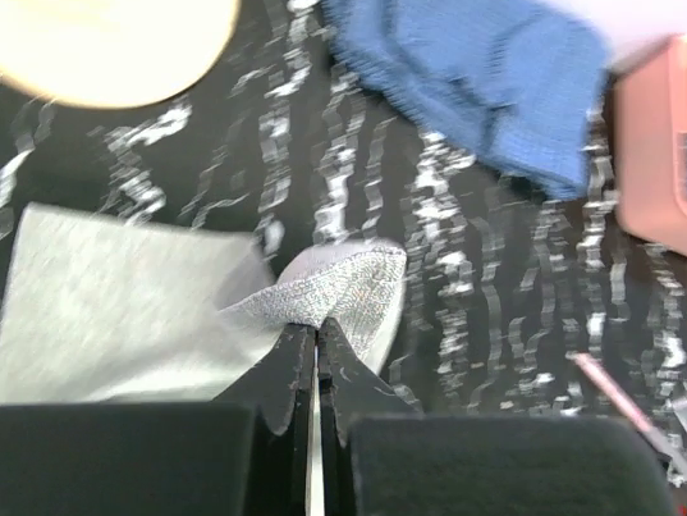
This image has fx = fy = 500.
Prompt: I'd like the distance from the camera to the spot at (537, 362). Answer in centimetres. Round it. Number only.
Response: 50

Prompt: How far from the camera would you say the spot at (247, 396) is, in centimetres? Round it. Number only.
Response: 9

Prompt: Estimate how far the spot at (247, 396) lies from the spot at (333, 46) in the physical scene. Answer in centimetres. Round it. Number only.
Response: 46

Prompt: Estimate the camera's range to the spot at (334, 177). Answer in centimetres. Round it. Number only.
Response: 46

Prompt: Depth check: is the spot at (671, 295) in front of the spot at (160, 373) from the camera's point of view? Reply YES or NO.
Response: NO

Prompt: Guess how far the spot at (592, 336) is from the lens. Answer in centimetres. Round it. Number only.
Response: 54

